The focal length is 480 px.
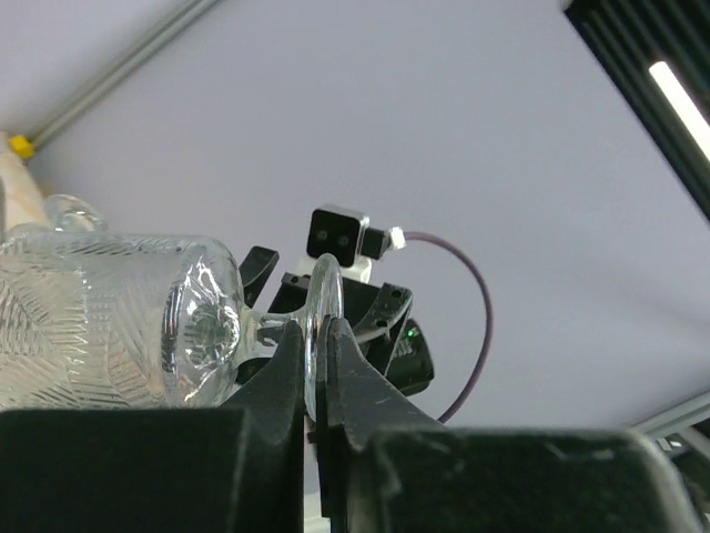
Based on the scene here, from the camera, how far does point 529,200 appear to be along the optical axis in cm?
80.1

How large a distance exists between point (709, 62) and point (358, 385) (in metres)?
2.828

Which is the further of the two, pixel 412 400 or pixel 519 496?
pixel 412 400

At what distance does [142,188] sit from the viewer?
916 mm

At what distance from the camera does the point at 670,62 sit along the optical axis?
246.3cm

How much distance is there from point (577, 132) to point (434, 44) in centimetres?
26.9

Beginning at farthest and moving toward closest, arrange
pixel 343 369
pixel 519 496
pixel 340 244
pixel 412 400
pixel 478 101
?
pixel 412 400 → pixel 478 101 → pixel 340 244 → pixel 343 369 → pixel 519 496

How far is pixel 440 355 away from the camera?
84.7 cm

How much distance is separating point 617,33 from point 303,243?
8.667 feet

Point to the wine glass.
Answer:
[98,322]

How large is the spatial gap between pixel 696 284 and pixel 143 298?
86.6 centimetres

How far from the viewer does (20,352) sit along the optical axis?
0.127m

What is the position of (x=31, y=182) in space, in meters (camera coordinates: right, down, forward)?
(-0.615, -0.159, 0.862)

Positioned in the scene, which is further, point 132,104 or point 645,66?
point 645,66

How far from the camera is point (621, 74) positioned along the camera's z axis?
2857mm

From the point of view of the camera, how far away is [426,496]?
3.1 centimetres

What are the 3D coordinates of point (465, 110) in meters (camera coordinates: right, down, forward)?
(0.180, -0.257, 0.803)

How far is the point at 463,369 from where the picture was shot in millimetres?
844
